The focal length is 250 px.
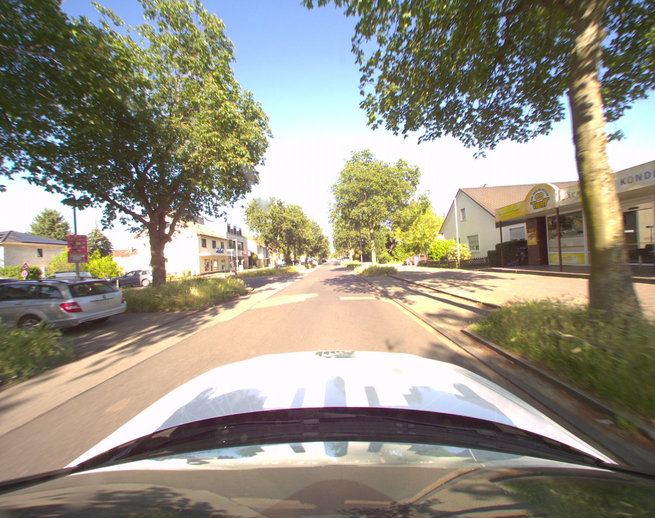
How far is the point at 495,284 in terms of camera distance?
960 cm

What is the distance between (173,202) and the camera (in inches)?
378

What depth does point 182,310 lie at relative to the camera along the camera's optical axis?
901 centimetres

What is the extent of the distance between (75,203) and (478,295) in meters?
14.3

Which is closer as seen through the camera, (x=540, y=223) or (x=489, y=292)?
(x=489, y=292)

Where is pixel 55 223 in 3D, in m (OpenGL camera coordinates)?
(-55.92, 6.69, -49.57)

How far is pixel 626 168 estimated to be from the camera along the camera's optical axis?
303 inches

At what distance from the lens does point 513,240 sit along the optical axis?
14.6 meters

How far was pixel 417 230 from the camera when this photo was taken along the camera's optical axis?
39.7 metres

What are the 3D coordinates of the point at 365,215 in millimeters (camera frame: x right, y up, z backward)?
(2961, 3659, -21774)

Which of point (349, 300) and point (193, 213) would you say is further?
point (193, 213)

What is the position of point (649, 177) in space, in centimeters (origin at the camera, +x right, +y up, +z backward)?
(929, 231, -718)

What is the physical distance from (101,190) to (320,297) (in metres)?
8.12

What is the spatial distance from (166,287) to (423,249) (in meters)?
38.7

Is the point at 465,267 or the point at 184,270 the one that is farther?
the point at 184,270

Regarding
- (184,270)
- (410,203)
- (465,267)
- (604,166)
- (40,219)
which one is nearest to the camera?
(604,166)

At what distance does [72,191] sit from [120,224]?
4.78 meters

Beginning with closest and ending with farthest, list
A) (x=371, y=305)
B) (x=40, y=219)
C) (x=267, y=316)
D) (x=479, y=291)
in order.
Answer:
(x=267, y=316) < (x=371, y=305) < (x=479, y=291) < (x=40, y=219)

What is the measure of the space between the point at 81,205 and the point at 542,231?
2080cm

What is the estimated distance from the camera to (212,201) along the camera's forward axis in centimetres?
1391

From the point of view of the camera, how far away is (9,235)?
33304 mm

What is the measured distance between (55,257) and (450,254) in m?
46.5

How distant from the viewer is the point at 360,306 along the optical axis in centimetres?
776
